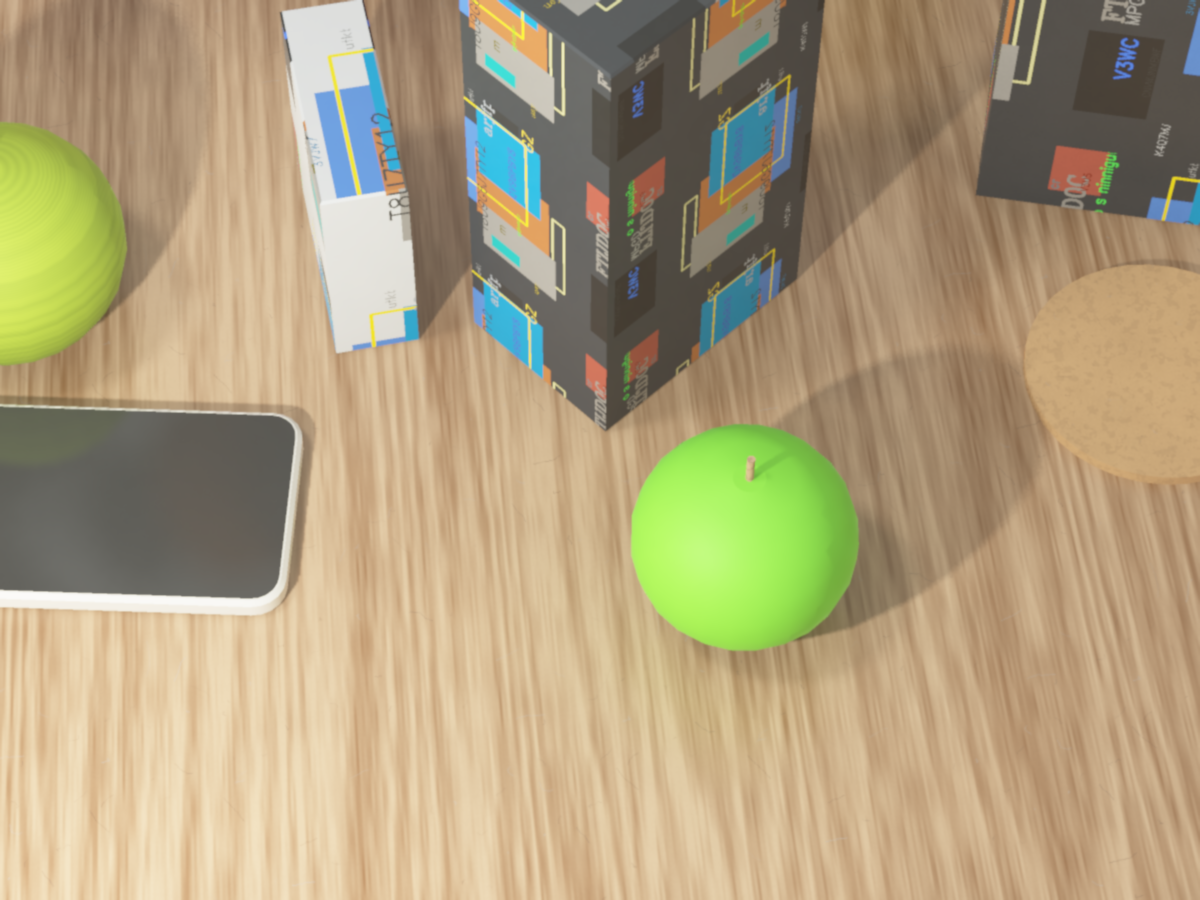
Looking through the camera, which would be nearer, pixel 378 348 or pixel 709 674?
pixel 709 674

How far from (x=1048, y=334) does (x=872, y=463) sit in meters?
0.080

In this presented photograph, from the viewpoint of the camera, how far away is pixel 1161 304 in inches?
39.27

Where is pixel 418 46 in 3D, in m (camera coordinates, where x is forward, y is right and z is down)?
(1.068, -0.066, -0.147)

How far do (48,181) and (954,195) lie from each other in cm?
31.5

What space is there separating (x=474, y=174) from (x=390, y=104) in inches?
5.29

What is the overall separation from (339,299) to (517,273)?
0.062 meters

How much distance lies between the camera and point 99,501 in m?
0.943

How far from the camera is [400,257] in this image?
3.126ft

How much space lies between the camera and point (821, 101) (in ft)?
3.459

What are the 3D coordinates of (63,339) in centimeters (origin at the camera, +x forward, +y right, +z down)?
(95.6, -17.6, -3.6)

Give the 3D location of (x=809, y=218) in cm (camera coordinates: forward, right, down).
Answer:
(102.3, 7.3, -8.1)

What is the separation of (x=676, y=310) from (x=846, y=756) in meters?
0.157

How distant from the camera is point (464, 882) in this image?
2.873 feet

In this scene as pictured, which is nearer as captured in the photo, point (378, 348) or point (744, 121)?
point (744, 121)

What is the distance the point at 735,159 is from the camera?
0.916 m

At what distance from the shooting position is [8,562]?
93.0 centimetres

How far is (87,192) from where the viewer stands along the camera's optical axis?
3.108 feet

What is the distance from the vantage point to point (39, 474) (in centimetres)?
94.9

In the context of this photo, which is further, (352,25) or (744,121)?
(352,25)

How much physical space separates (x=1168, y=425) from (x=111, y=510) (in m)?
0.348
